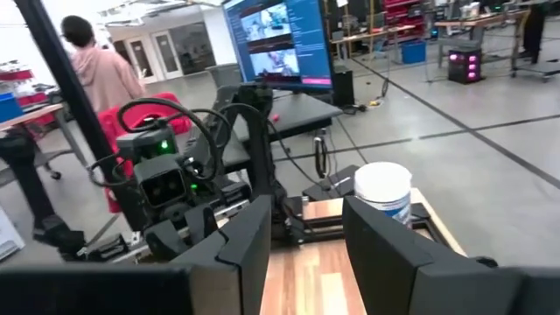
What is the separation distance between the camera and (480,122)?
10.433ft

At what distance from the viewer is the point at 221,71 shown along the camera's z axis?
9.061 feet

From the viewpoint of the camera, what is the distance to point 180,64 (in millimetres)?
5334

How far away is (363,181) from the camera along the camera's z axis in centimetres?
57.1

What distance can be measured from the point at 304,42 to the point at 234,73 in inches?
72.66

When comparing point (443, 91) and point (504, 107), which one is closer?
point (504, 107)

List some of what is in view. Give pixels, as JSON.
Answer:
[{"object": "person", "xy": [97, 70]}]

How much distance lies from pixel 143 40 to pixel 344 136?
13.267 feet

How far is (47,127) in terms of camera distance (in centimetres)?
502.6

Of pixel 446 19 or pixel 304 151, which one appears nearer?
pixel 304 151

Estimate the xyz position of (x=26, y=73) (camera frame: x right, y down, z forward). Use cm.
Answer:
(-353.5, -118.7, 391.7)

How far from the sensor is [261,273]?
0.279 feet

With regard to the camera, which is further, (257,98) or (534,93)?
(534,93)

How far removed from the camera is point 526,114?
312.9 centimetres

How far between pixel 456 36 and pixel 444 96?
1736mm

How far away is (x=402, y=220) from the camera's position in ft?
1.844

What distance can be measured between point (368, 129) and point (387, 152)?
702 millimetres

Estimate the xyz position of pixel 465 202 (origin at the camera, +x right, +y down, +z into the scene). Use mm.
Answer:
(1357, 325, 2066)
